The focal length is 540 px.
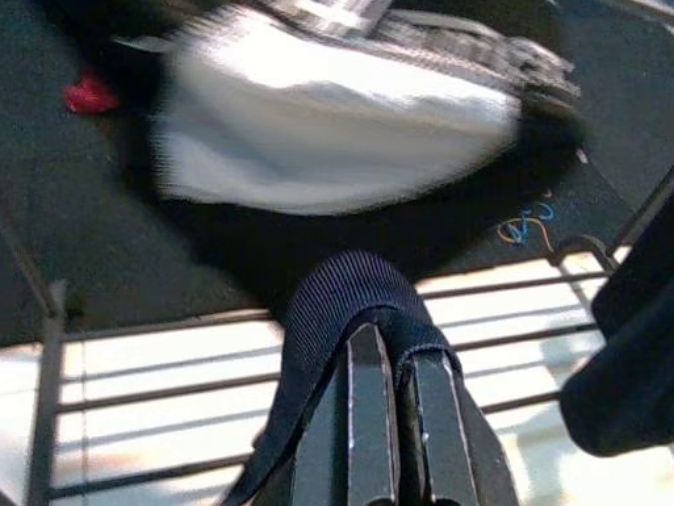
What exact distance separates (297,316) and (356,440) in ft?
0.164

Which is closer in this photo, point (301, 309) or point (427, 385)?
point (427, 385)

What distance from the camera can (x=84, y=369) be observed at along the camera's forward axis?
0.853 meters

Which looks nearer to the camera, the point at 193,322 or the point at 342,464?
the point at 342,464

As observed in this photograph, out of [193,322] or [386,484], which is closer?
[386,484]

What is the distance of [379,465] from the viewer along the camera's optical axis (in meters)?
0.066

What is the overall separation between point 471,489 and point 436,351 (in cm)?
2.5

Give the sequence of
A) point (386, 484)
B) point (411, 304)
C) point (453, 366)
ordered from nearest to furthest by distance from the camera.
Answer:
point (386, 484), point (453, 366), point (411, 304)

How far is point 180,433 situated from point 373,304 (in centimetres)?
79.1

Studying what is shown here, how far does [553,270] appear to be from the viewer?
1.155 metres

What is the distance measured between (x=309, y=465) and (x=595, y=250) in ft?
3.864

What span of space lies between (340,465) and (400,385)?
0.71 inches

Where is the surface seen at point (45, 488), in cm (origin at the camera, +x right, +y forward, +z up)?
(-34.9, 64.0, -28.2)

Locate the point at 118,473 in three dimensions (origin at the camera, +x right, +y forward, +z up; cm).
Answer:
(-31.1, 76.2, -31.6)

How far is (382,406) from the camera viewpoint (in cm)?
7.4

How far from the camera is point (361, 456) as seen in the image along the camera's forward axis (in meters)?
0.067

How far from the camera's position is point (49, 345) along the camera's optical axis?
2.577 ft

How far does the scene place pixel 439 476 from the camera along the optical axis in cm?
6.5

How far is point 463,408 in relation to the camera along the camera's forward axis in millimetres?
76

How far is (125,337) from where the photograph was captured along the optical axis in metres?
0.903

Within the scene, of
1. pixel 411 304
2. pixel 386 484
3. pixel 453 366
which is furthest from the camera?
pixel 411 304

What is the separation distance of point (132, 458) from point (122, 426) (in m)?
0.052

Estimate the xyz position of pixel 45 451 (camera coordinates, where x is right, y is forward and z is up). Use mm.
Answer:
(-365, 670, -249)
